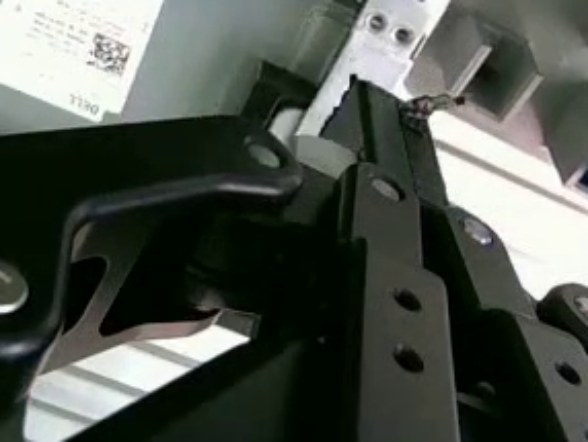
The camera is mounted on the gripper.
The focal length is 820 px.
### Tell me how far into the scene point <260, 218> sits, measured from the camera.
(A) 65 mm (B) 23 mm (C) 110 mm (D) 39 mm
(C) 110 mm

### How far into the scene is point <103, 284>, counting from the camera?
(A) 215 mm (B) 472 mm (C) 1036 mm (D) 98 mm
(D) 98 mm

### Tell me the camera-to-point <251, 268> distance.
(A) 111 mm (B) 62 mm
(A) 111 mm

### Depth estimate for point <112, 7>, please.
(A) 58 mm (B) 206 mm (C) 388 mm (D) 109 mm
(B) 206 mm

